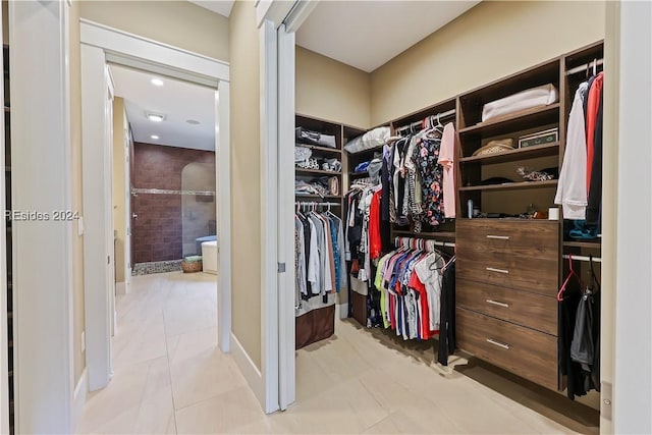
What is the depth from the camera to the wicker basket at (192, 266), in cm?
499.2
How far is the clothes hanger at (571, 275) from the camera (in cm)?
150.0
